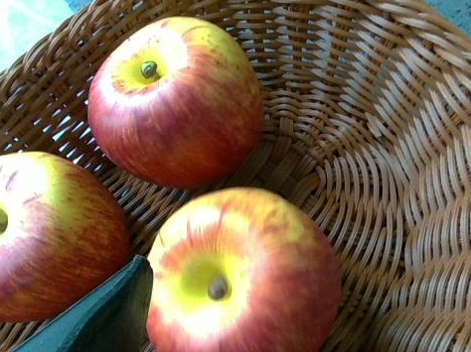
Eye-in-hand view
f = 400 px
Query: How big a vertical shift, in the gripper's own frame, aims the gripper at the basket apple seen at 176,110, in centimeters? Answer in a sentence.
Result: According to the wrist camera, the basket apple seen at 176,110 sits relative to the claw's center line at 2.0 cm up.
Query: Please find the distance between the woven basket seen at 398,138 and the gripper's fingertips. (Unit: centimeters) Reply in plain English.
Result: Distance from the fingertips to the woven basket seen at 398,138: 12.9 cm.
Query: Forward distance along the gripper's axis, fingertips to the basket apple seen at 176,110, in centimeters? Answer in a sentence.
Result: Only counting the approach direction, the basket apple seen at 176,110 is forward of the fingertip plane by 6.6 cm.
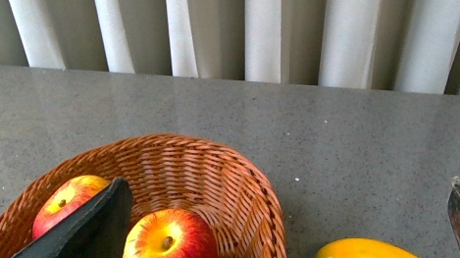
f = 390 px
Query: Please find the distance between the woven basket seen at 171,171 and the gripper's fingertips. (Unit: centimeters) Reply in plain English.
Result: Distance from the fingertips to the woven basket seen at 171,171: 32.9 cm.
